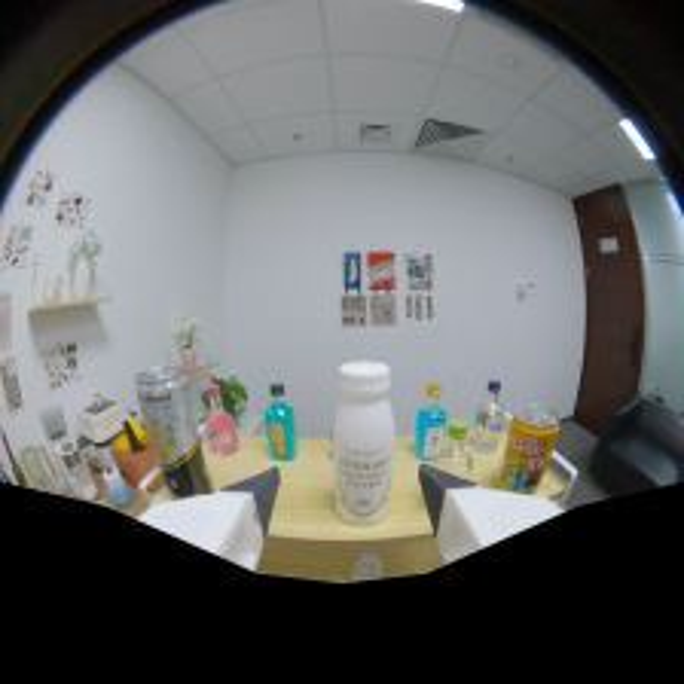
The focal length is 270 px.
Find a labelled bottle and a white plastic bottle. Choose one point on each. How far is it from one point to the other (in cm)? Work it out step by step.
Labelled bottle: pixel (221, 432), depth ≈ 31.7 cm
White plastic bottle: pixel (364, 422), depth ≈ 19.2 cm
Offset in the image plane ≈ 18.7 cm
Depth offset = 31.7 − 19.2 = 12.5 cm
Distance = √(offset in the image plane² + depth offset²) = √(18.7² + 12.5²) = 22.5 cm
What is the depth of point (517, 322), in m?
1.978
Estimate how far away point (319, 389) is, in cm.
211.2
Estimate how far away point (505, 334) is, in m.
1.997
